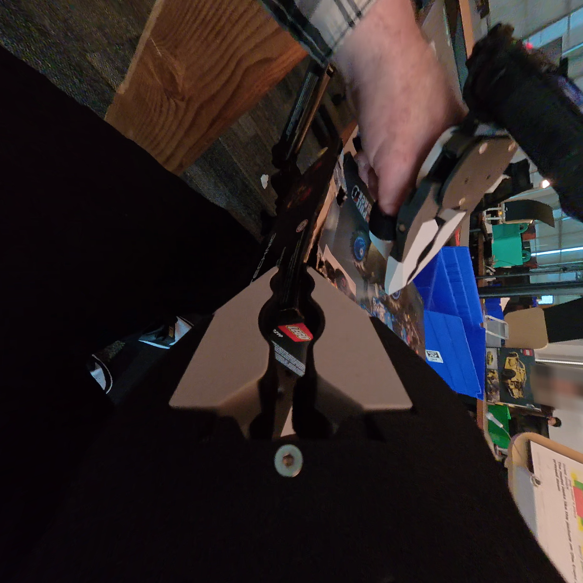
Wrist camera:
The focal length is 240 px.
front-most of the blue bin at pixel (449, 319), pixel (47, 331):
pixel (47, 331)
camera range to the wooden panel at pixel (196, 79):
0.44 m
3D dist the box at pixel (293, 252) to pixel (365, 429):
0.11 m
pixel (28, 74) depth from viewpoint:
0.20 m
pixel (486, 2) range from camera:
4.14 m
